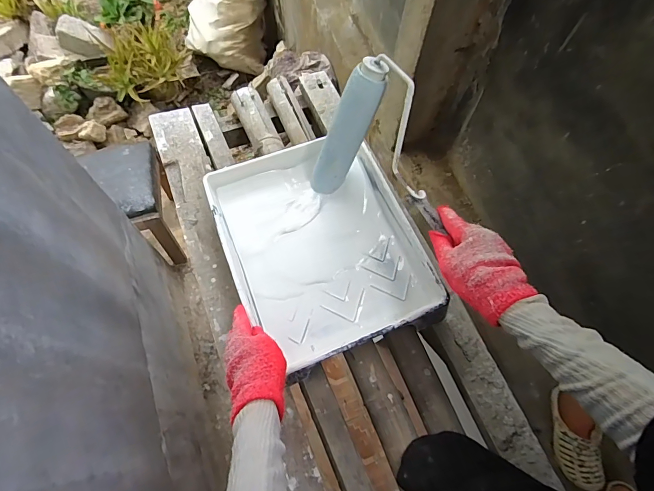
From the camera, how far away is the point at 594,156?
0.780 metres

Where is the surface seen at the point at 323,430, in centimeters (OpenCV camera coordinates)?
(-0.6, 27.0, 55.7)

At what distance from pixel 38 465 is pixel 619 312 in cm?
107.1

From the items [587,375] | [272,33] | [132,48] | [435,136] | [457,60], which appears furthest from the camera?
[272,33]

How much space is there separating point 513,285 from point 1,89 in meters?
0.966

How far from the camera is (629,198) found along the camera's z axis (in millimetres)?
735

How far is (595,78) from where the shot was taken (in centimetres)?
72.4

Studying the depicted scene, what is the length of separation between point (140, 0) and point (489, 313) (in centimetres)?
261.0

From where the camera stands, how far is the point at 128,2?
2.113 metres

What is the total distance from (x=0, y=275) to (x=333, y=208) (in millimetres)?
516

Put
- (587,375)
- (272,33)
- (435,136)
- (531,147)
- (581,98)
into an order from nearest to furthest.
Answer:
1. (587,375)
2. (581,98)
3. (531,147)
4. (435,136)
5. (272,33)

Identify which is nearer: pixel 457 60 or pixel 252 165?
pixel 252 165

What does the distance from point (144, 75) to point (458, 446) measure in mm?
2247

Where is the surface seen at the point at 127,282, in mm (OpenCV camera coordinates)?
(-580, 108, 1109)

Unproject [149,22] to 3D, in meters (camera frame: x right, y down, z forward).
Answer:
(-1.052, -1.319, 2.256)

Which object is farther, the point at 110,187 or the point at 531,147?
the point at 110,187

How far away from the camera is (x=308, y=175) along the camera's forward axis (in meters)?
0.687

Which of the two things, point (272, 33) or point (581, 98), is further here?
point (272, 33)

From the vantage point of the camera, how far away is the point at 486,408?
56.3 cm

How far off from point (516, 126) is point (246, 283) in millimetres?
784

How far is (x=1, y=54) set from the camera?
6.729 ft

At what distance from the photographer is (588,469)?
0.891 meters

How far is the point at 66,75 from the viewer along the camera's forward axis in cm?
205.5
